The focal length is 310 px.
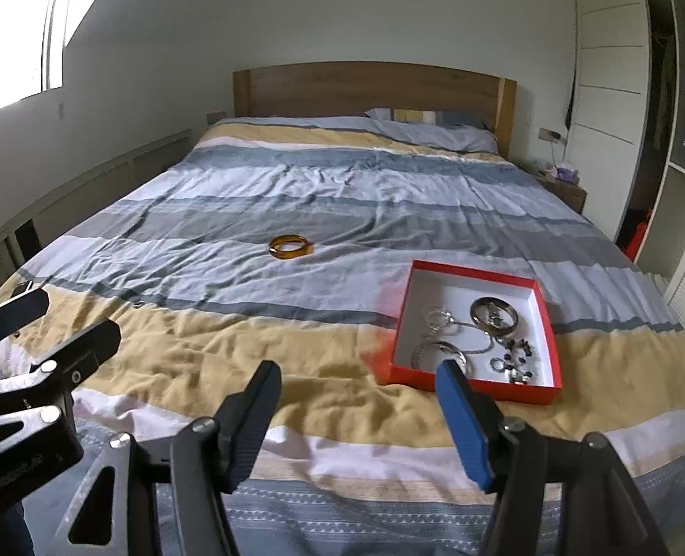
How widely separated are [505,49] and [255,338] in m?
2.177

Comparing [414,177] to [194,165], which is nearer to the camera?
[414,177]

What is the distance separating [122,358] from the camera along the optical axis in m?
0.333

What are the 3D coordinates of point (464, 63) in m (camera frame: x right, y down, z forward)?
(0.749, -1.374, 1.475)

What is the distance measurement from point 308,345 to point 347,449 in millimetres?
141

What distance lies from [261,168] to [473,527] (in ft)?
3.876

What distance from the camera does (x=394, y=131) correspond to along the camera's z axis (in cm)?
151.5

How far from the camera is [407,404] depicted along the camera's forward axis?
0.302 metres

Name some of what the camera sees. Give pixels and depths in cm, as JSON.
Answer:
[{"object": "box", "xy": [549, 342], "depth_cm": 32.3}]

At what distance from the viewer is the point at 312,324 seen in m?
0.400

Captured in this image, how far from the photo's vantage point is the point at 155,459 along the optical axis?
6.3cm

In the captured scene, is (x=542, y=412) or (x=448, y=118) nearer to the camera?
(x=542, y=412)

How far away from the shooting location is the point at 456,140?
1.464 meters

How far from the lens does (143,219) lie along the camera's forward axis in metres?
0.708

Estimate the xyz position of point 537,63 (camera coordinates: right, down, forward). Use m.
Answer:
(1.269, -1.452, 1.342)

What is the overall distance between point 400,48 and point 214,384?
2.025 meters

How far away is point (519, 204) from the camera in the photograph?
2.642ft

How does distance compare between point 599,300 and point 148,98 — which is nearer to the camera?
point 599,300
